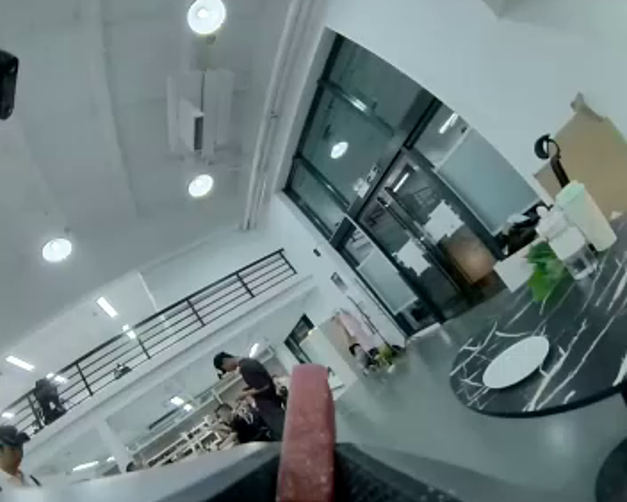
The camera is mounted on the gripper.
Locate a plate and estimate the distance from the camera (feet).

(513, 364), 1.5 ft

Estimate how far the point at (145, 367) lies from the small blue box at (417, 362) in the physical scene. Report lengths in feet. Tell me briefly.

I don't see a small blue box.

